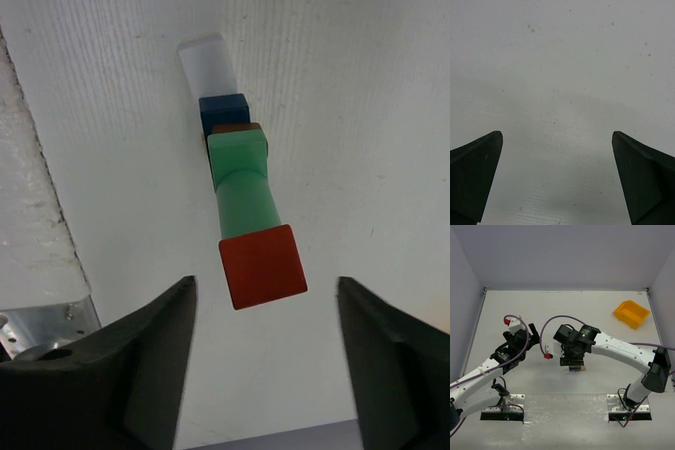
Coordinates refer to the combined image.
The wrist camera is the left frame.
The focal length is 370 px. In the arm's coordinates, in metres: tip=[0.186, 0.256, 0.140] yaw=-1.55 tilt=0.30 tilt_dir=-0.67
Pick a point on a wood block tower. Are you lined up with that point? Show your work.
Wood block tower: at (241, 178)
Going straight down, the gripper lands at: (270, 275)
Error right in the image ≈ -0.004 m
Error up in the image ≈ 0.012 m
Image right, in the arm's axes = (cos(yaw), sin(yaw)) = (cos(-1.55), sin(-1.55)) = (0.021, -1.000)
Image up, in the arm's axes = (-sin(yaw), cos(yaw)) = (1.000, 0.021)
Move = error right · image right + error up · image up = -0.004 · (0.021, -1.000) + 0.012 · (1.000, 0.021) = (0.012, 0.004) m
Goal = tip + move = (0.186, 0.256) + (0.012, 0.004) = (0.198, 0.260) m
Length of the move = √(0.012² + 0.004²) = 0.013 m
Lined up (within 0.02 m)? 0.013 < 0.02, so yes
